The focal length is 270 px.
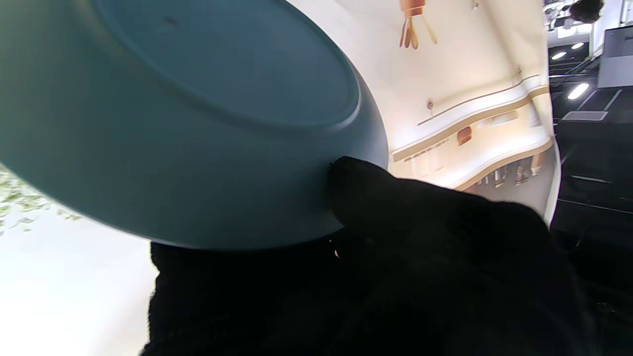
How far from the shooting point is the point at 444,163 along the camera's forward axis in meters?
0.765

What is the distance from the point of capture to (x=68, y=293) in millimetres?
362

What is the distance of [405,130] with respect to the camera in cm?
68.5

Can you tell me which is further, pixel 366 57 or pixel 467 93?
pixel 467 93

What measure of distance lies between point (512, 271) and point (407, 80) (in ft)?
2.201

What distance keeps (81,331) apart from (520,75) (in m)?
1.159

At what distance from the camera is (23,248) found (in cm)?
33.4

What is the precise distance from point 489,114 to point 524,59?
0.824ft

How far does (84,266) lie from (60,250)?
0.121 ft

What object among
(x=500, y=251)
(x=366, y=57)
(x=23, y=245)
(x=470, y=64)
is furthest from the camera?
(x=470, y=64)

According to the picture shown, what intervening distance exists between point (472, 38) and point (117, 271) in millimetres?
919

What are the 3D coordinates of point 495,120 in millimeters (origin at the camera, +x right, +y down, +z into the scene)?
(525, -165, 805)

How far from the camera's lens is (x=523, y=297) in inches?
2.14

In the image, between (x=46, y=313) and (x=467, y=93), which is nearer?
(x=46, y=313)

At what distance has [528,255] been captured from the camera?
59mm

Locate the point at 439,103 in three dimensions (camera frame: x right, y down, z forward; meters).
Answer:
(0.316, -0.191, 0.713)

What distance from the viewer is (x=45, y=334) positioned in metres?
0.348

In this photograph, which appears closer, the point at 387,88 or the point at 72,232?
the point at 72,232

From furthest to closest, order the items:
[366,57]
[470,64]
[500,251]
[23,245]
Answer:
[470,64]
[366,57]
[23,245]
[500,251]

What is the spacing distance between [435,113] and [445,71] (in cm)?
11.0

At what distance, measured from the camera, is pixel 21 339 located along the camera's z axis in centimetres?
33.3

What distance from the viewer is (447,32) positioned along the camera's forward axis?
0.672 meters

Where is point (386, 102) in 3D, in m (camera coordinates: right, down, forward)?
(0.157, -0.174, 0.642)
